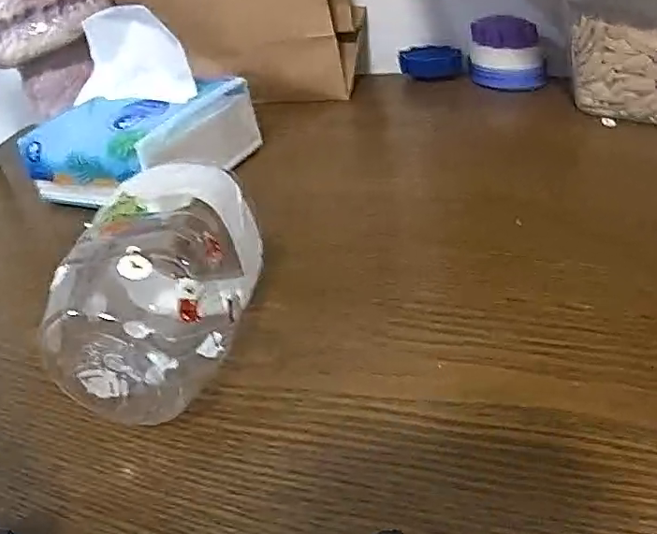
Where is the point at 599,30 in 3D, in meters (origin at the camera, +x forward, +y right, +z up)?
(0.330, 0.185, 0.162)

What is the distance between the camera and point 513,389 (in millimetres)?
190

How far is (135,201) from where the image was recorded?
20.8 cm

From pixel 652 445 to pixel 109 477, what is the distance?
0.189 m

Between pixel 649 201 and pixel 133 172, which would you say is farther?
pixel 133 172

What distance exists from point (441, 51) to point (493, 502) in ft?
1.270

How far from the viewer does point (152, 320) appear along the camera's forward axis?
0.568 ft

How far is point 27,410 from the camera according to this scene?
214mm

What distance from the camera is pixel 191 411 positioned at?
0.201 meters

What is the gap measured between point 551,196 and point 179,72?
22.0 centimetres

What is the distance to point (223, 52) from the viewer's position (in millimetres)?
447

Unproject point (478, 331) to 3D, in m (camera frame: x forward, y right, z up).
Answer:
(0.215, 0.058, -0.023)

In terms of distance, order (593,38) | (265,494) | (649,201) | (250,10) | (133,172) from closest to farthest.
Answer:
(265,494) < (649,201) < (133,172) < (593,38) < (250,10)

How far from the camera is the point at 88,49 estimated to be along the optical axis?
469 millimetres

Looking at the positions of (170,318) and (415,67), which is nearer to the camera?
(170,318)

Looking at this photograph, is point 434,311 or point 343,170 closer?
point 434,311

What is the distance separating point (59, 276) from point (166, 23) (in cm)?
34.7

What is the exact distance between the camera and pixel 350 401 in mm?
195

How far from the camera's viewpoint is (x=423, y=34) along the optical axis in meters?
0.466

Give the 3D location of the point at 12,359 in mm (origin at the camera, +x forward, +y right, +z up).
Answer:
(244, -151, -41)

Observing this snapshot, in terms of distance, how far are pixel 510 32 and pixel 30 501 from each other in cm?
43.4

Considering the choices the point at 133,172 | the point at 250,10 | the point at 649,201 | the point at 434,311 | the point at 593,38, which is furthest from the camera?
the point at 250,10

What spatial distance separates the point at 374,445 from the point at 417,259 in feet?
0.332
